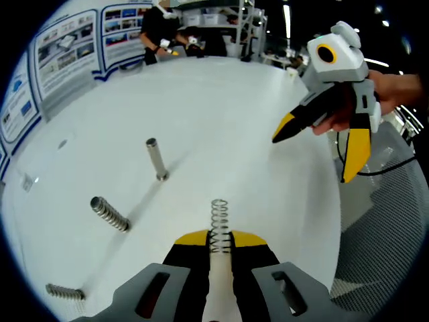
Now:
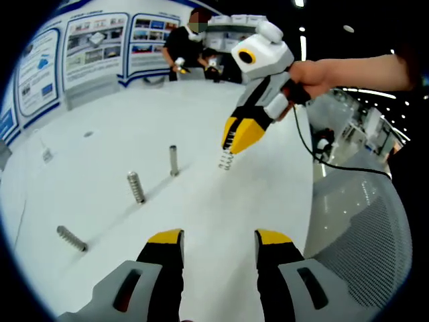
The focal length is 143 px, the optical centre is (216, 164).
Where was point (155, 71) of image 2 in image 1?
[135, 58]
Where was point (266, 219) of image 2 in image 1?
[294, 222]
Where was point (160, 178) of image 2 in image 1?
[145, 187]
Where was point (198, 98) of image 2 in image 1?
[182, 75]
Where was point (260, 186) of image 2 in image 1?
[279, 176]
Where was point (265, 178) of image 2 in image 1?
[282, 162]
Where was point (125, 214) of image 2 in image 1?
[111, 247]
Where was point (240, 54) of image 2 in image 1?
moved
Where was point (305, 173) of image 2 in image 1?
[322, 149]
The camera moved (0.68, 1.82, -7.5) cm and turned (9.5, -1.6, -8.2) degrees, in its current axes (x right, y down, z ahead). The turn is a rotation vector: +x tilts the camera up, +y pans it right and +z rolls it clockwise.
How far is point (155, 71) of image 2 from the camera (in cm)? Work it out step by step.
In image 1: (135, 58)
Lens distortion: too large to triangulate
Depth by eye ≈ 189.9 cm
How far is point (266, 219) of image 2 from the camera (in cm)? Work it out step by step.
In image 1: (294, 222)
Lens distortion: too large to triangulate
Depth by eye ≈ 20.1 cm
